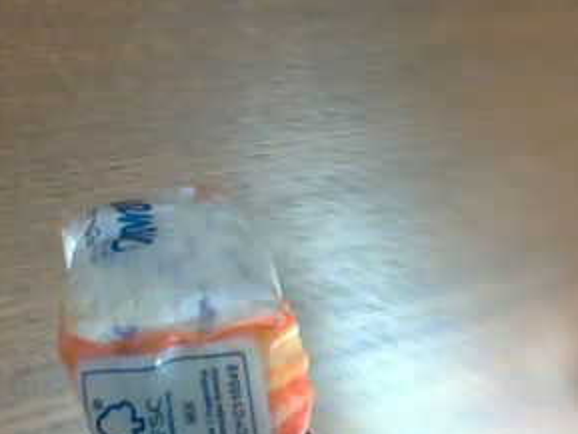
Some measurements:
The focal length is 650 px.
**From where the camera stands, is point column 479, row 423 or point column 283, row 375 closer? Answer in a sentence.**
From the camera's viewpoint, the closer of point column 479, row 423 and point column 283, row 375 is point column 283, row 375.

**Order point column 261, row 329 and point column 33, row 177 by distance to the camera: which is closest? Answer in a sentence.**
The nearer to the camera, of point column 261, row 329 and point column 33, row 177, is point column 261, row 329.

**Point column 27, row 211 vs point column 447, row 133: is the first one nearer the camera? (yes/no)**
yes

